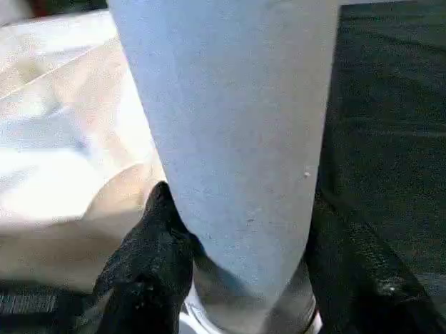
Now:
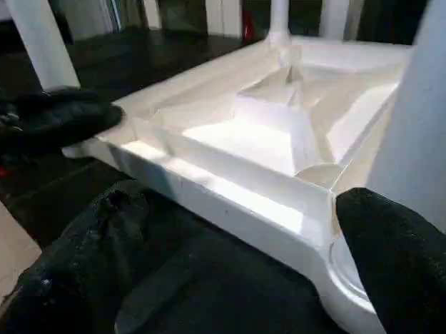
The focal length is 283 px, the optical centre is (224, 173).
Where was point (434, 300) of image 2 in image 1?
on the gripper
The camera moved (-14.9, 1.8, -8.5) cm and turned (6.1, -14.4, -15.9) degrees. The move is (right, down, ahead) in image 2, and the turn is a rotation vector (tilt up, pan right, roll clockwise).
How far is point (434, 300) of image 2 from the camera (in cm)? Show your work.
In image 1: it moves with the camera, so can't triangulate
Estimated depth ≈ 5.9 cm
